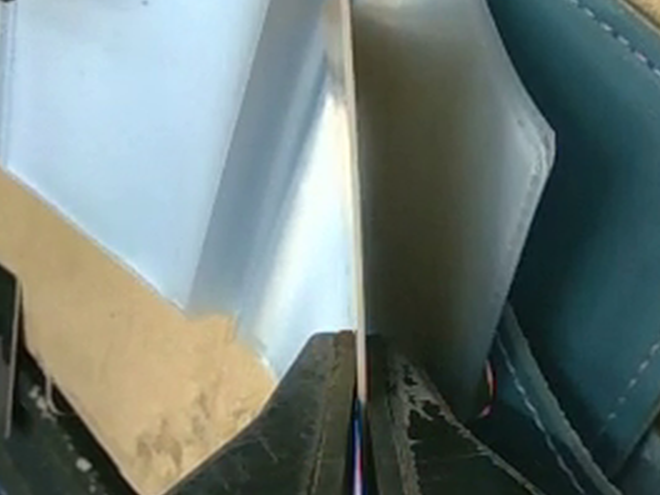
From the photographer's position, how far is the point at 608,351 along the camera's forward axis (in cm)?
12.9

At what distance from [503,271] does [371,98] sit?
0.109 feet

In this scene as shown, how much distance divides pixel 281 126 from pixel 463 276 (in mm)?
47

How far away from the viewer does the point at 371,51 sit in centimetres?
14.9

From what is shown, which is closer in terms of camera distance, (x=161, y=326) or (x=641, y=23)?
(x=641, y=23)

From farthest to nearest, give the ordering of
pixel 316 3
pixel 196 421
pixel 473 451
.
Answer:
pixel 196 421
pixel 316 3
pixel 473 451

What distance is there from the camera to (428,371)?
0.142 m

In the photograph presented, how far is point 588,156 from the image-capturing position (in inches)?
4.97

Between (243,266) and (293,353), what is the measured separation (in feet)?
0.058

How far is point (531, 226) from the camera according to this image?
0.136 metres

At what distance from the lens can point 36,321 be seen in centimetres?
33.9

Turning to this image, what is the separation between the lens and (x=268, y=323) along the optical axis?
0.619 feet

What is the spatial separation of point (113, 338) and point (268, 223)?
0.377 ft

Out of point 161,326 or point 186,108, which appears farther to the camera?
point 161,326

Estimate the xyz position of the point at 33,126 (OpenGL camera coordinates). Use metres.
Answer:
(-0.054, 0.022, -0.201)

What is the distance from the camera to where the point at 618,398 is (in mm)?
129

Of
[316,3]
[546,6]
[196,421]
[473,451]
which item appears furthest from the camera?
[196,421]

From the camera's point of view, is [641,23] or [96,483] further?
[96,483]

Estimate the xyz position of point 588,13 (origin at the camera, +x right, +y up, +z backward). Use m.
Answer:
(0.030, 0.027, -0.123)

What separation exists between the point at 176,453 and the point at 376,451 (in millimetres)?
168

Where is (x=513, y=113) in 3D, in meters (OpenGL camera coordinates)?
(0.022, 0.016, -0.126)

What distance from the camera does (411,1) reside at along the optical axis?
142mm
